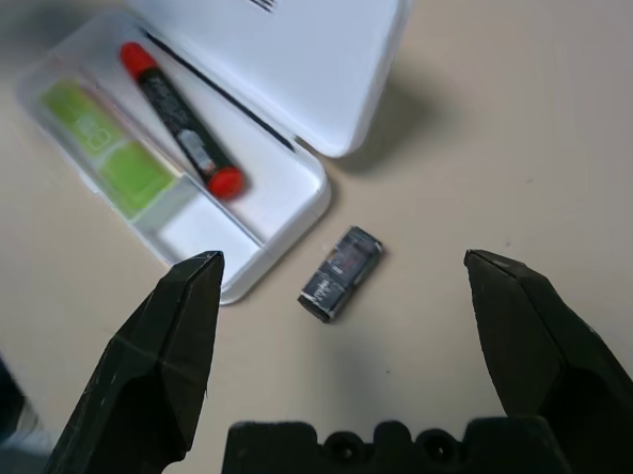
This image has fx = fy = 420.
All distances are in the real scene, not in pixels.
Q1. Give me the direct distance from point (x=596, y=192) to point (x=286, y=178). Round it.
A1. 14 cm

Q2. For point (x=10, y=132) and point (x=139, y=269), which is farther from the camera?
A2. point (x=10, y=132)

Q3. Point (x=139, y=269) and point (x=464, y=77): distance? Round it.
A3. 19 cm

Q4. Tell me how far into the scene point (x=275, y=26) sits, measured from the camera. Round it.
A4. 20 cm

Q5. Estimate how far from the lens point (x=286, y=178) is. Round it.
A5. 21 cm

Q6. Tell me how far it is between point (x=275, y=26) and point (x=51, y=79). Round it.
A6. 16 cm

Q7. Give me the difference in range between point (x=464, y=77) and point (x=596, y=192), the first being farther. Round it.
A7. 3 cm

Q8. What's the depth to point (x=51, y=79)? Round it.
A8. 26 cm

